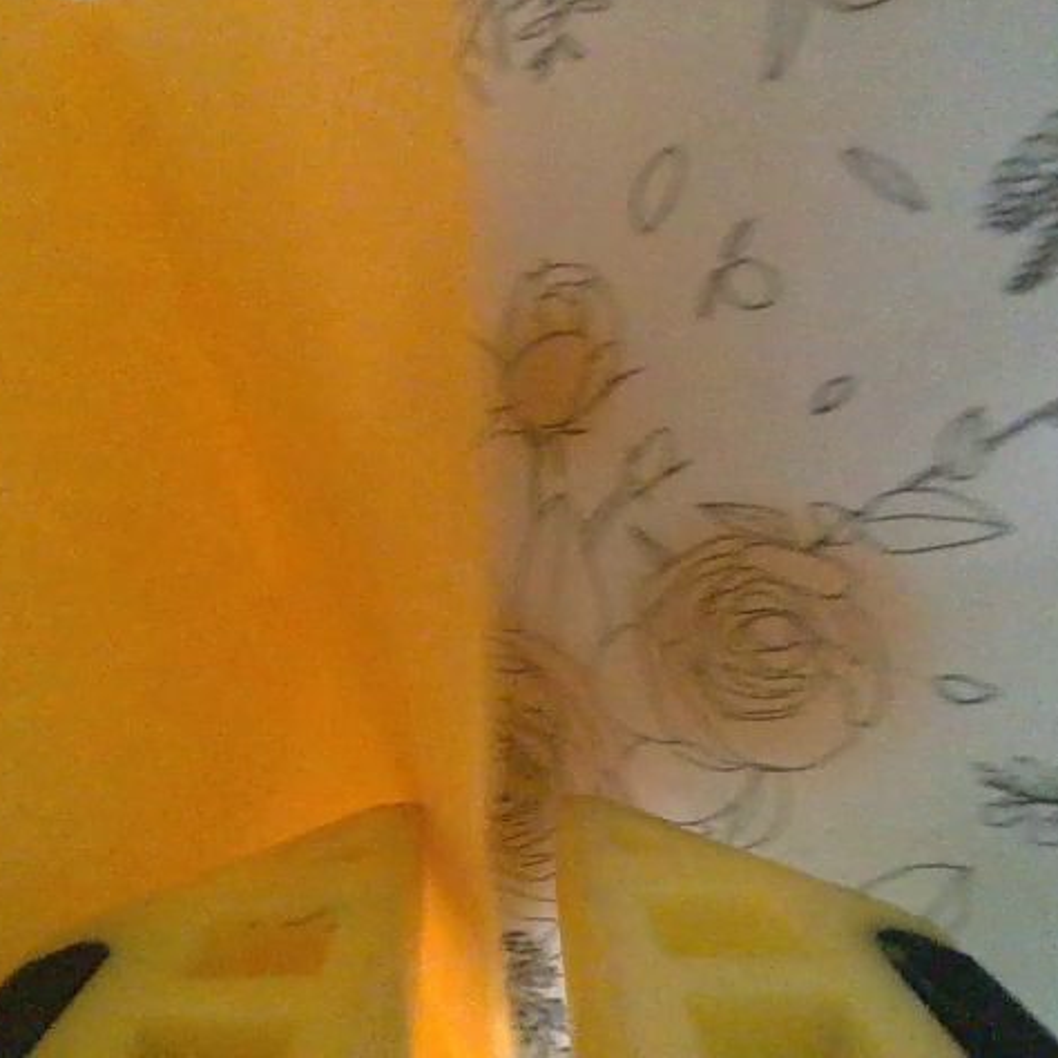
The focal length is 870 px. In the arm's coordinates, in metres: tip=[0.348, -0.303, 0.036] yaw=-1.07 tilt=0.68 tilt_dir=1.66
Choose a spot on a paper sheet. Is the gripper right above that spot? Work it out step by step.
Paper sheet: pixel (831, 349)
Where the gripper would land: (587, 767)
Offset right in the image ≈ 0.027 m
Offset up in the image ≈ 0.051 m
Image right, in the arm's axes = (cos(yaw), sin(yaw)) = (cos(-1.07), sin(-1.07)) = (0.480, -0.877)
Image up, in the arm's axes = (-sin(yaw), cos(yaw)) = (0.877, 0.480)
Move = offset right × image right + offset up × image up = 0.027 × (0.480, -0.877) + 0.051 × (0.877, 0.480) = (0.058, 0.001) m
Target = tip + move = (0.348, -0.303) + (0.058, 0.001) = (0.406, -0.302) m
Distance to move = √(0.058² + 0.001²) = 0.058 m
Lined up (within 0.02 m)? 0.058 ≥ 0.02, so no
